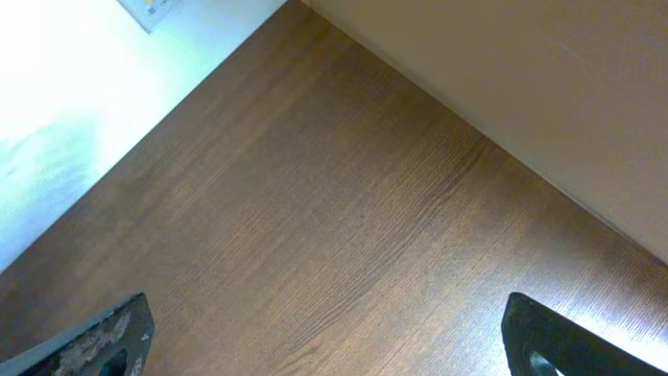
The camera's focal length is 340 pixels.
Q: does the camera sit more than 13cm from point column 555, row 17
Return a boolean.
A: true
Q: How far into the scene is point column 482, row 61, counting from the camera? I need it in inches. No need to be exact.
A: In camera coordinates, point column 482, row 61 has a depth of 15in.
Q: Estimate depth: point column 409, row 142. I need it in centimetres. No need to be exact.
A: Seen from the camera, point column 409, row 142 lies at a depth of 50cm.
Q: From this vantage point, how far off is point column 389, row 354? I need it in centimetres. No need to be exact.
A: From the lens, point column 389, row 354 is about 43cm away.
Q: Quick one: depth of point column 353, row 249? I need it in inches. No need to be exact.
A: The distance from the camera to point column 353, row 249 is 18in.
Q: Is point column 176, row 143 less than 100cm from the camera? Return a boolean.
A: true
